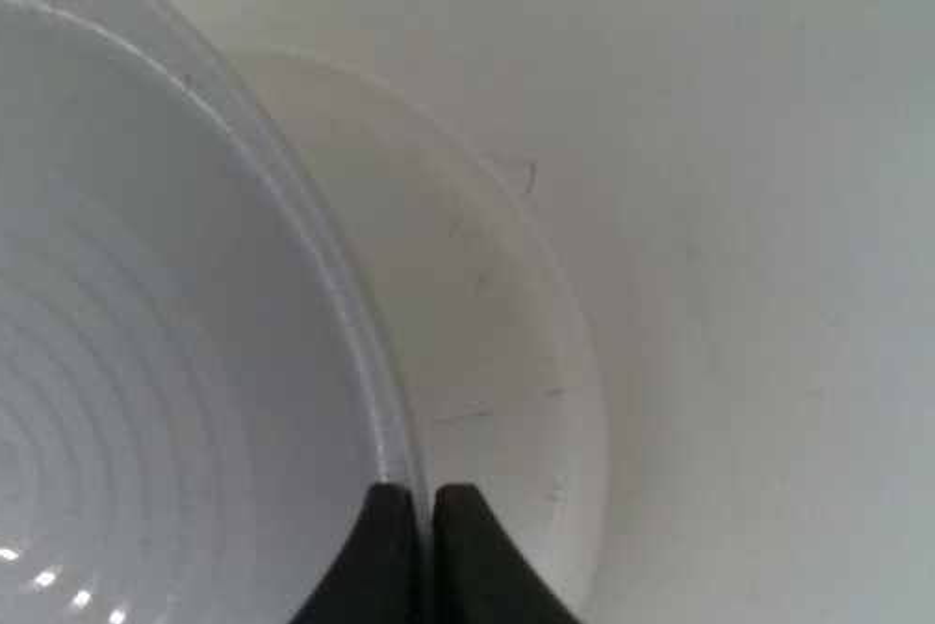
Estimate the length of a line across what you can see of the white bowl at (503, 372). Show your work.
Actual size ≈ 12.8 cm
Opposite edges: (352, 75), (591, 580)
Apparent size = √((591 - 352)² + (580 - 75)²) = 559 px
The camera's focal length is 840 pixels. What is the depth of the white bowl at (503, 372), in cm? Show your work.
Distance = focal length × actual size / apparent size = 840 × 12.8 / 559 = 19.2 cm
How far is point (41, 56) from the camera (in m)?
0.134
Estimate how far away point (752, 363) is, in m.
0.176
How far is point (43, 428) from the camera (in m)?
0.144
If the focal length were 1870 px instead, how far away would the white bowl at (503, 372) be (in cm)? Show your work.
Distance = focal length × actual size / apparent size = 1870 × 12.8 / 559 = 42.8 cm
